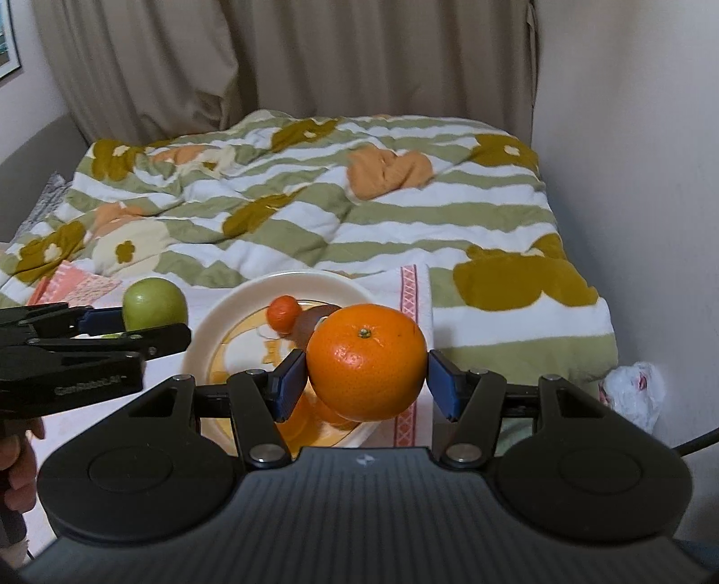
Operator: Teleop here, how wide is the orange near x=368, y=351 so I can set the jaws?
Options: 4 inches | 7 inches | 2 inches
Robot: 2 inches
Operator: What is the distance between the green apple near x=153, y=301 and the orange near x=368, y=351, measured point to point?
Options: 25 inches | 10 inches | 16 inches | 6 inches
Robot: 6 inches
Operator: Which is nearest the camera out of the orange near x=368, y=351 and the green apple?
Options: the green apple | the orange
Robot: the orange
